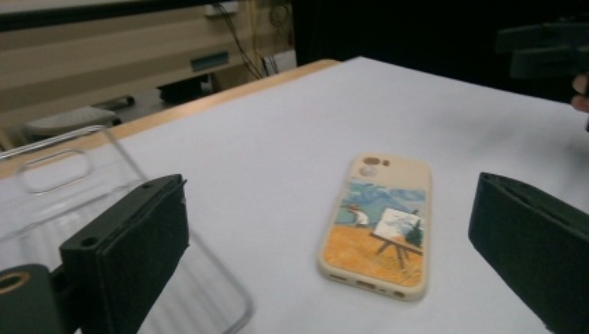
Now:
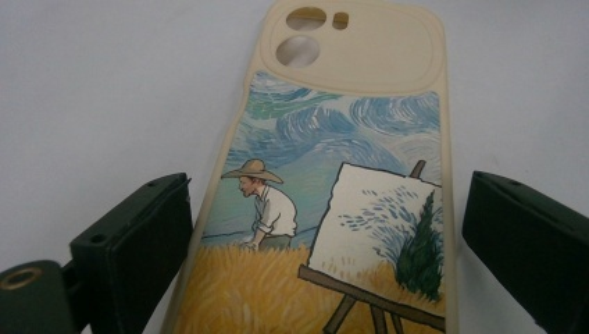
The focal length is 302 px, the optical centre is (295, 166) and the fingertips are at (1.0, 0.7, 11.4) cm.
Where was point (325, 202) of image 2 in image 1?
[379, 217]
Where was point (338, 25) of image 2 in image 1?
[385, 164]
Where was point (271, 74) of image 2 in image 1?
[358, 178]
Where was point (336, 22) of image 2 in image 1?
[384, 163]
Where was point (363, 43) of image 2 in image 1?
[395, 171]
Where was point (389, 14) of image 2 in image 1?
[407, 162]
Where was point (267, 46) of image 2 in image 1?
[355, 169]
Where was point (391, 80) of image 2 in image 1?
[406, 184]
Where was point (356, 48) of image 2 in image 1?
[392, 172]
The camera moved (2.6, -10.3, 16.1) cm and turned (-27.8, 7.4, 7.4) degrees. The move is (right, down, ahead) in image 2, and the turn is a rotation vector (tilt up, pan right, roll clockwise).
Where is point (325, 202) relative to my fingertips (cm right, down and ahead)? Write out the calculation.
Match in image 1: (379, 217)
Lens distortion: small
Corrected for the turn = (379, 217) rotated by (27.8, -7.4, -7.4) degrees = (337, 58)
Disparity in y = 58 - 202 = -144 px
Pixels from centre = 58 - 166 = -108 px
Depth = (focal length * move down - pixels from centre * move ahead) / disparity = (302 * (-10.3) - (-108) * 16.1) / (-144) = (-3110.6 - (-1738.8)) / (-144) = -1371.8 / (-144) = 9.5 cm
Right of the camera = (x - centre x) * depth / focal length = (325 - 295) * 9.5 / 302 = 0.9 cm
Down from the camera = (y - centre y) * depth / focal length = (202 - 166) * 9.5 / 302 = 1.1 cm
From the fingertips = (right, down, depth) - fingertips = (0.9, 1.1, 9.5) - (1.0, 0.7, 11.4) = (-0.1, 0.4, -1.9) cm
Is that point where the fingertips would close? yes
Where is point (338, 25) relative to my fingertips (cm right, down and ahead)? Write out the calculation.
Match in image 1: (385, 164)
Lens distortion: small
Corrected for the turn = (385, 164) rotated by (27.8, -7.4, -7.4) degrees = (341, -4)
Disparity in y = -4 - 25 = -29 px
Pixels from centre = -4 - 166 = -170 px
Depth = (focal length * move down - pixels from centre * move ahead) / disparity = (302 * (-10.3) - (-170) * 16.1) / (-29) = (-3110.6 - (-2737)) / (-29) = -373.6 / (-29) = 12.9 cm
Right of the camera = (x - centre x) * depth / focal length = (338 - 295) * 12.9 / 302 = 1.8 cm
Down from the camera = (y - centre y) * depth / focal length = (25 - 166) * 12.9 / 302 = -6.0 cm
From the fingertips = (right, down, depth) - fingertips = (1.8, -6.0, 12.9) - (1.0, 0.7, 11.4) = (0.8, -6.7, 1.5) cm
Is that point where the fingertips would close? no
